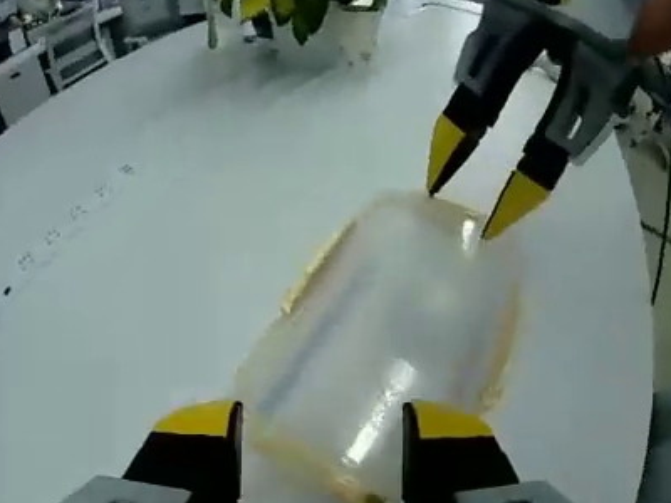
Checking: how far is the spot at 411,123 from my camera right now? [cm] Leave out the unit. -> 43.6
Please report the distance between the lens and the spot at 34,195. [cm] Leave out the unit. -> 36.3
Range to the spot at 443,114? [cm] Leave out the unit. -> 18.6
closest to cam between the spot at 388,471 and the spot at 259,243? -> spot at 388,471
